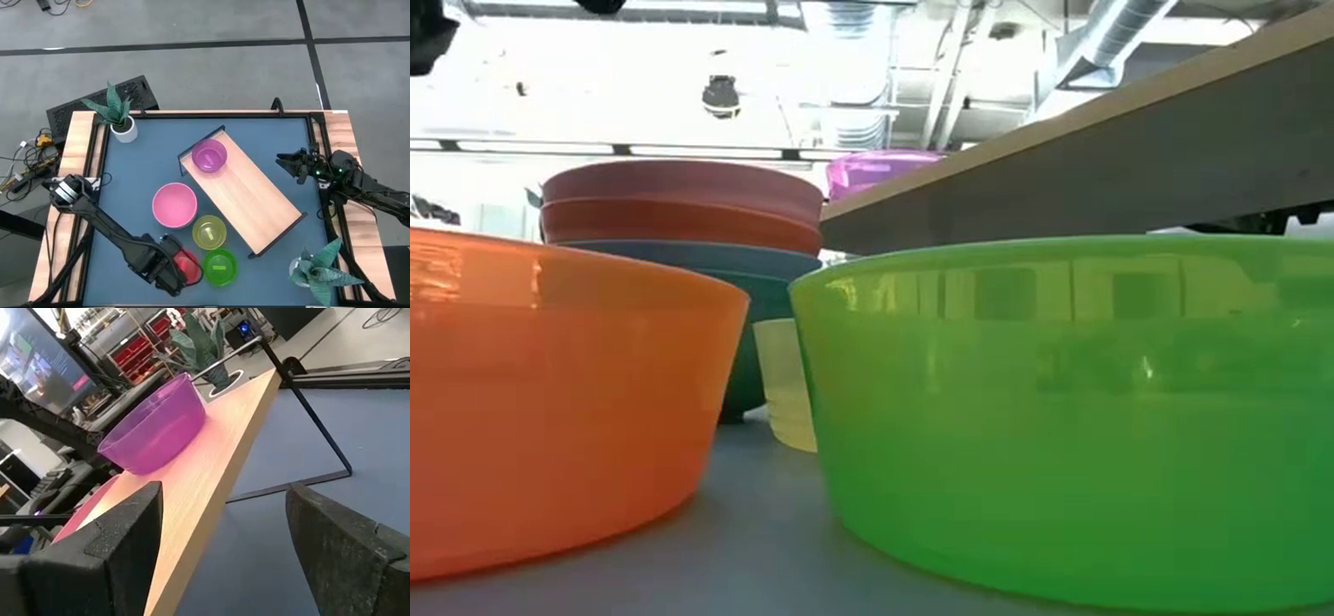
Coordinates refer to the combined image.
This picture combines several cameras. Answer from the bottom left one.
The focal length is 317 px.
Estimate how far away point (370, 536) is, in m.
0.067
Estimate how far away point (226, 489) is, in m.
0.198
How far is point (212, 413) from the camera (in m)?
0.307
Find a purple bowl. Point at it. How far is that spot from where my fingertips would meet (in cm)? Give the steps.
Where the fingertips would meet: at (228, 495), depth: about 10.9 cm
Purple bowl: at (156, 424), depth: about 25.6 cm
Ahead = object depth - fingertip depth = 25.6 - 10.9 = 14.7 cm
Right of the fingertips: about -4.3 cm
Down from the fingertips: about -3.2 cm
Distance = sqrt(ahead^2 + right^2 + down^2) = sqrt(14.7^2 + (-4.3)^2 + (-3.2)^2) = 15.6 cm
